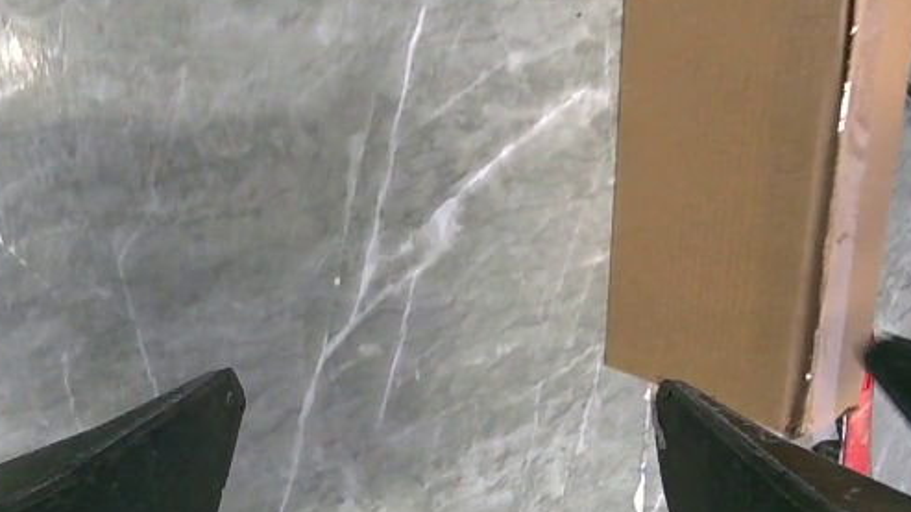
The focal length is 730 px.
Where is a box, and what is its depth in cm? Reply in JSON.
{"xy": [773, 13], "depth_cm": 24.1}
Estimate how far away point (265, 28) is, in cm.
22.5
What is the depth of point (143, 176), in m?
0.215
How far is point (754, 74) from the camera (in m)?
0.249
